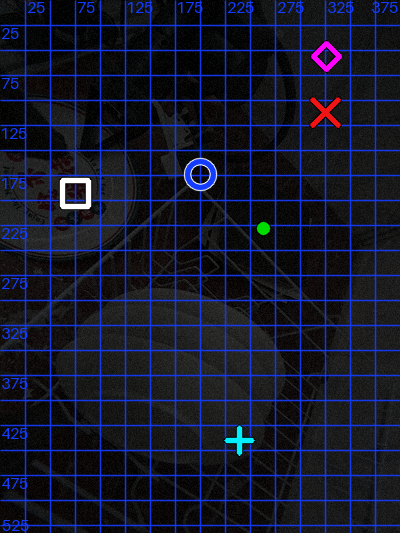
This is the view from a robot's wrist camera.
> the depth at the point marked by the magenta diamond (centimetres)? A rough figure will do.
56
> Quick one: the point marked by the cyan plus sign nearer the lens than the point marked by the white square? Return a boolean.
True
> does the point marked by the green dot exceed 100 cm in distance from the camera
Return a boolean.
False
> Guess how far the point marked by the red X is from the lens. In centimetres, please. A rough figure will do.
63
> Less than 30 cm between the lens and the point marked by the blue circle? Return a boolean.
False
